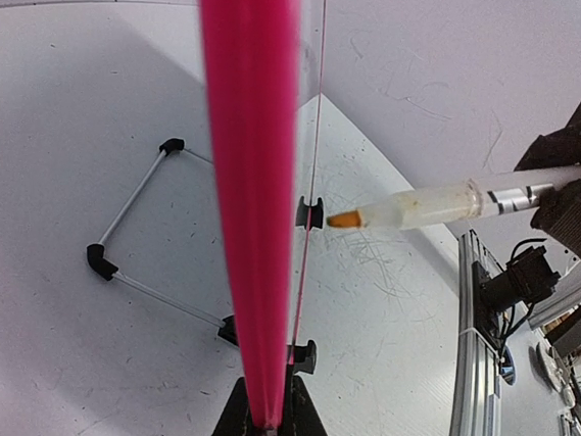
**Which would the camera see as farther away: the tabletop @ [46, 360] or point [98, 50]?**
point [98, 50]

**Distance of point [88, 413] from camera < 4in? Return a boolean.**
False

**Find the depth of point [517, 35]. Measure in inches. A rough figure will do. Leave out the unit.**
19

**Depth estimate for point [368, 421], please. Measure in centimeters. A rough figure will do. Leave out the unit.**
26

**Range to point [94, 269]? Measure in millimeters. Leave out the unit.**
195

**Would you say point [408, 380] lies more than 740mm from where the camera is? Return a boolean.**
False

